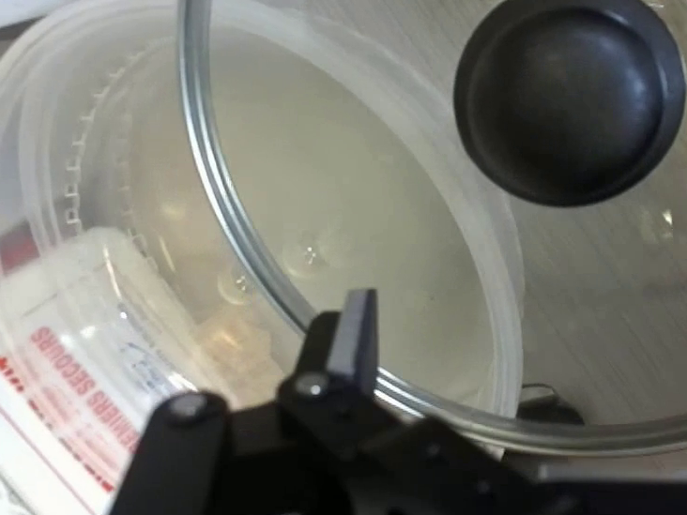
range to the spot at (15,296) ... 14.9 in
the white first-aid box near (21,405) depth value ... 15.1 in
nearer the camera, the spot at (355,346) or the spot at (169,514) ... the spot at (169,514)
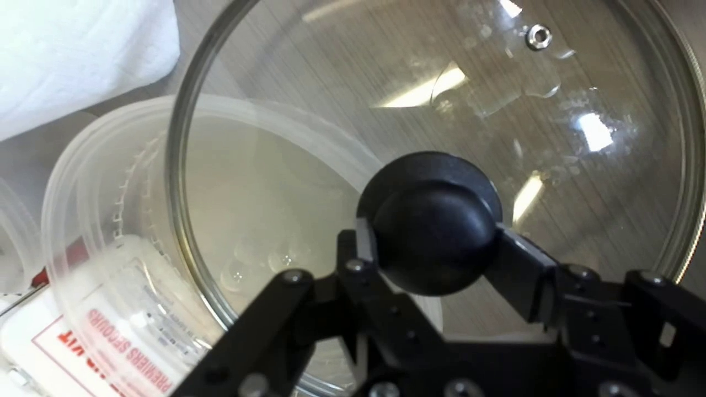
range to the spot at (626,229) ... 8.6 in
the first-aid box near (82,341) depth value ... 12.1 in
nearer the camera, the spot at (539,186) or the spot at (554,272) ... the spot at (554,272)
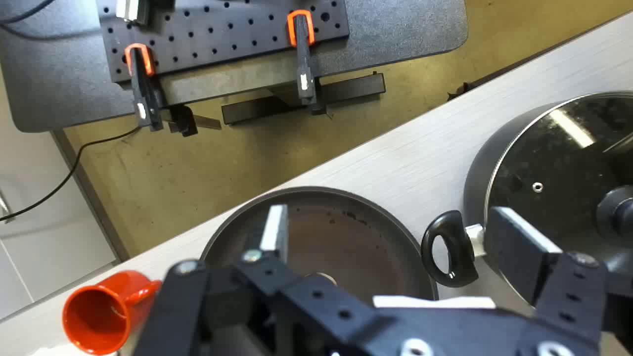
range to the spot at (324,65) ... 17.7 in
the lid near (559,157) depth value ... 14.3 in
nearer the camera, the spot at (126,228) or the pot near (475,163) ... the pot near (475,163)
